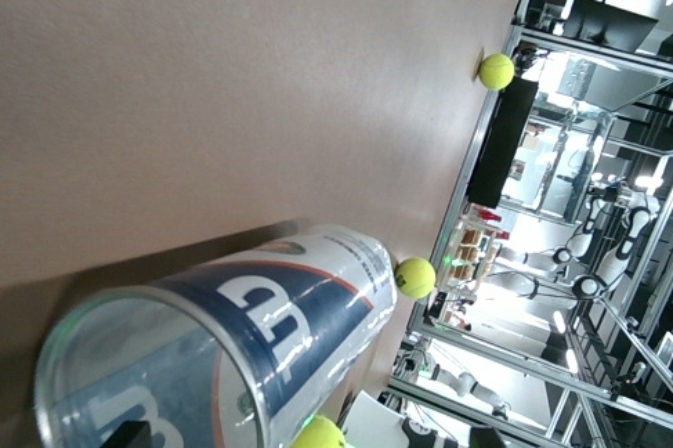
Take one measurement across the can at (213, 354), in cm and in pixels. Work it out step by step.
Actual size ≈ 7.5 cm
Opposite edges: (125, 287), (303, 423)
Size in pixels = √((303 − 125)² + (423 − 287)²) = 224 px
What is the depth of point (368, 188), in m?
0.481
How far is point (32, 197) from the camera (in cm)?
13.3
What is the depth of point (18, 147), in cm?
12.4
